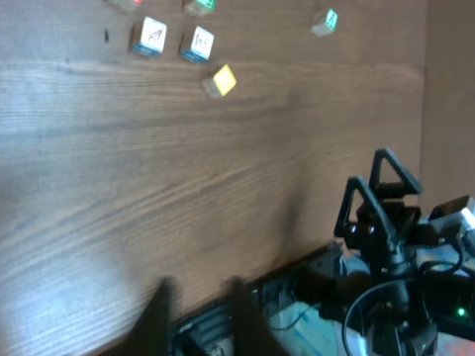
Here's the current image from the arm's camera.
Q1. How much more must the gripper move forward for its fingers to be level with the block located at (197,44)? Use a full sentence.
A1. Projected onto the approach axis, the distance from the fingertips to the block located at (197,44) comes to 37.4 centimeters.

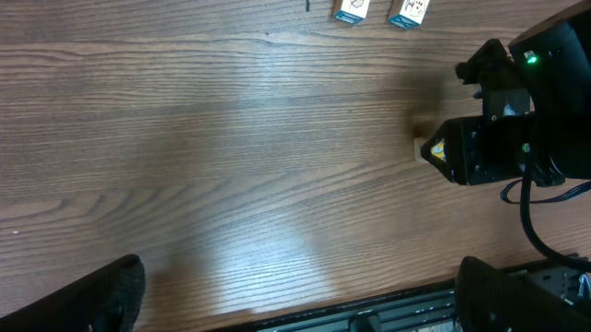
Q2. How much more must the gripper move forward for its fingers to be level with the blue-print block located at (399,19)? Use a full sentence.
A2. Projected onto the approach axis, the distance from the fingertips to the blue-print block located at (399,19) comes to 31.7 centimeters.

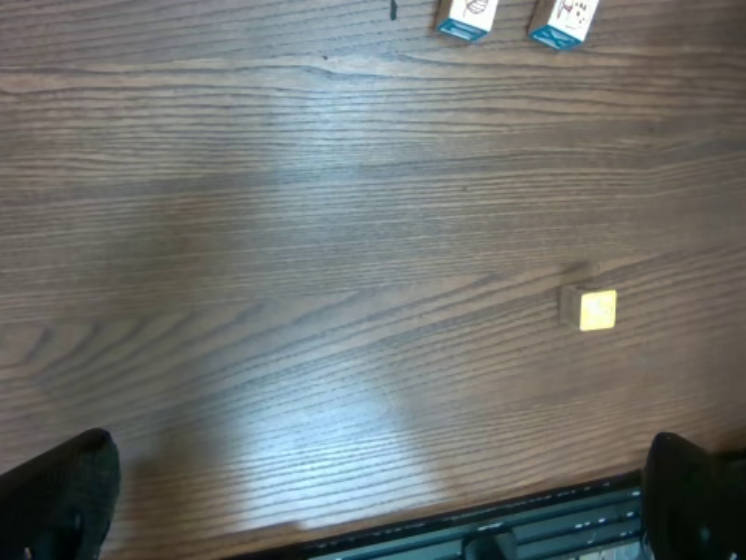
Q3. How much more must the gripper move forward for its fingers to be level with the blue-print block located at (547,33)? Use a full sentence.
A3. Projected onto the approach axis, the distance from the fingertips to the blue-print block located at (547,33) comes to 31.6 centimeters.

